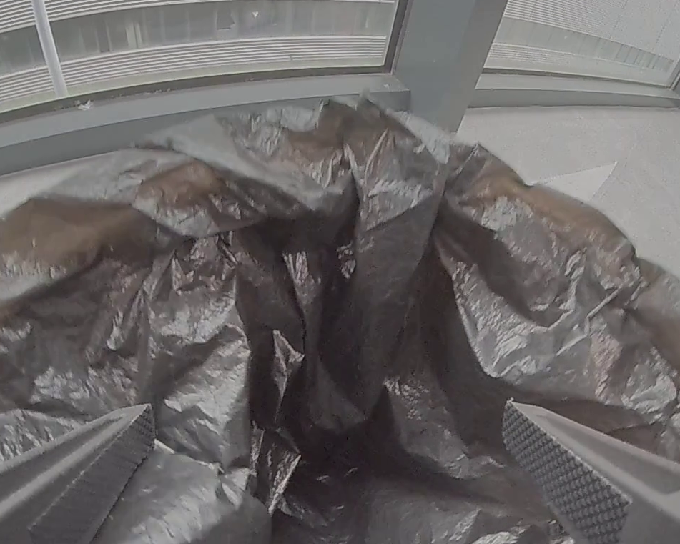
Which is at less depth: the spot at x=143, y=33 or the spot at x=579, y=175? Answer in JSON.
Answer: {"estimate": "spot at x=143, y=33"}
Compare the depth of the spot at x=101, y=130 and the spot at x=636, y=41; which is closer to the camera? Answer in JSON.
Answer: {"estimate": "spot at x=101, y=130"}
Quick one: depth of the spot at x=91, y=144 (cm)? Answer in JSON.
Answer: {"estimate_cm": 41.6}
Which one is deeper in the image, the spot at x=240, y=55 or the spot at x=538, y=153? Answer in JSON.
Answer: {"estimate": "spot at x=538, y=153"}
Estimate the distance that separates the spot at x=91, y=144 and the spot at x=101, y=130. Measure in cm. Answer in JSON.
Answer: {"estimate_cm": 2.5}
how far between the spot at x=579, y=175 and the spot at x=240, y=55
Measure in cm. Answer in JSON.
Answer: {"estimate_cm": 61.9}
What's the spatial distance between the spot at x=636, y=41 and the spot at x=538, y=153 (cm)? Answer in JSON.
Answer: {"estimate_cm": 70.5}
